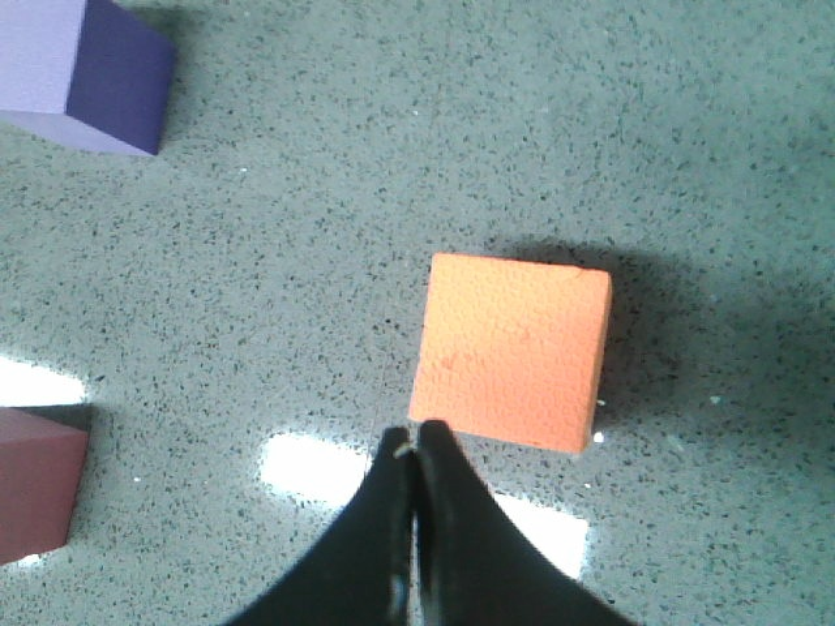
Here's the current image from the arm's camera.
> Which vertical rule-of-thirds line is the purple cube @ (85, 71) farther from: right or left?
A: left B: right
B
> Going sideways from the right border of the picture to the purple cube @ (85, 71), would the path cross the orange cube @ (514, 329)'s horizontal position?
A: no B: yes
B
